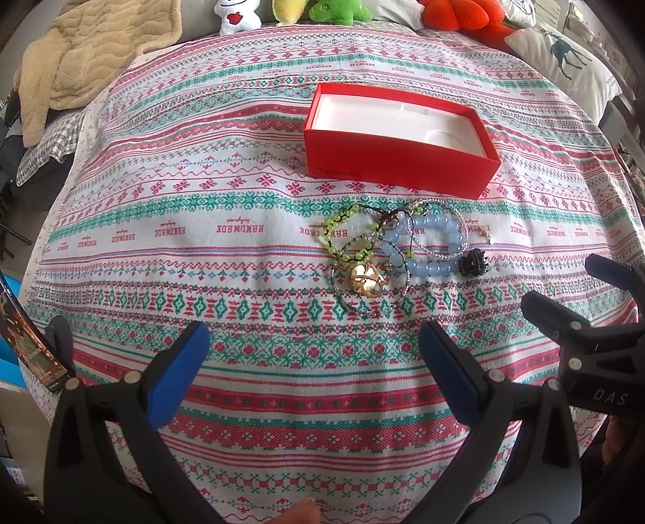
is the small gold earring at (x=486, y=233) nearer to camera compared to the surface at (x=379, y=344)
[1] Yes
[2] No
2

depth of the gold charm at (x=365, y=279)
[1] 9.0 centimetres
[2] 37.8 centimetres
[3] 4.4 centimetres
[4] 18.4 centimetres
4

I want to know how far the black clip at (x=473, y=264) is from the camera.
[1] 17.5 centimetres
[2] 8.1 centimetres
1

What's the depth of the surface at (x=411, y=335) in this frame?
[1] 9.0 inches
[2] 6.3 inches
2

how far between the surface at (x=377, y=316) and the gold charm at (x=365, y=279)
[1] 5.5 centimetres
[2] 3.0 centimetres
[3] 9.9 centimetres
2

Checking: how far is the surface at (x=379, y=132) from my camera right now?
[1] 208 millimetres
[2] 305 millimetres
1

